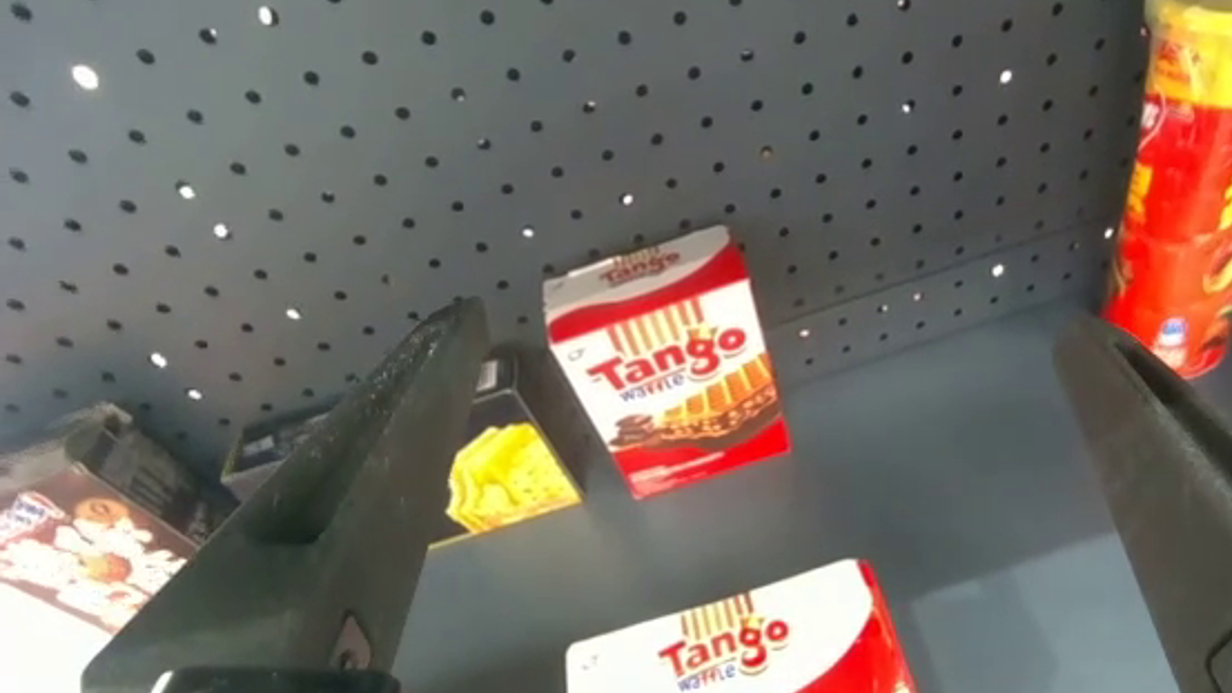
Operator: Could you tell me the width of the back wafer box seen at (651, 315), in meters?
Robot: 0.096 m
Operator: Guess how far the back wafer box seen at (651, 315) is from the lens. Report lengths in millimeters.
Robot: 344 mm
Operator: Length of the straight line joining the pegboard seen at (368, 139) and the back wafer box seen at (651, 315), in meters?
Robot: 0.142 m
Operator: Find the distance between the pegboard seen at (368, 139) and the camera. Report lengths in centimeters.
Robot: 31.3 cm
